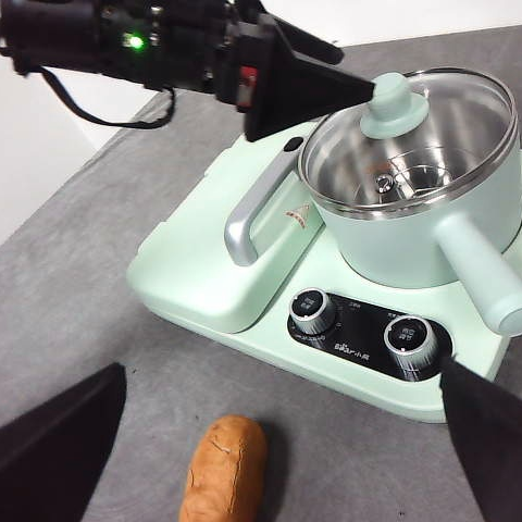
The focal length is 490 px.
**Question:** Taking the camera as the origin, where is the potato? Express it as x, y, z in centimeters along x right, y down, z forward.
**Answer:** -4.0, 15.0, 35.2

